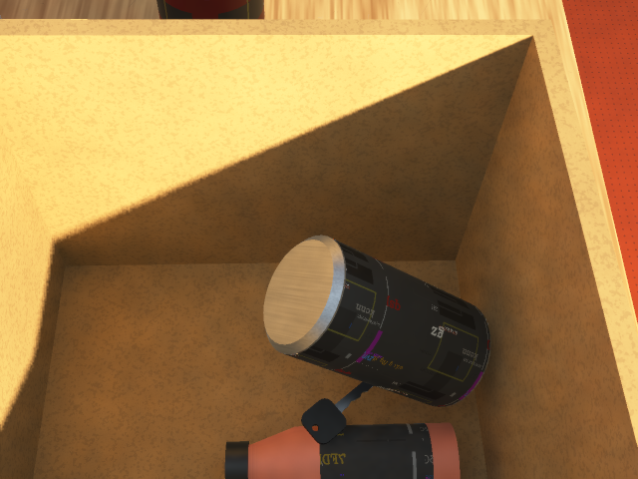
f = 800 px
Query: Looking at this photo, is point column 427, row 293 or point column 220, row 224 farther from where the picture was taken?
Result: Point column 220, row 224
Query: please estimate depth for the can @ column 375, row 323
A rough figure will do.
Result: About 41 centimetres
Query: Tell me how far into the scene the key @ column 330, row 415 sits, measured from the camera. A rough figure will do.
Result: About 46 centimetres
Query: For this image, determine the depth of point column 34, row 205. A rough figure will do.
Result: About 50 centimetres
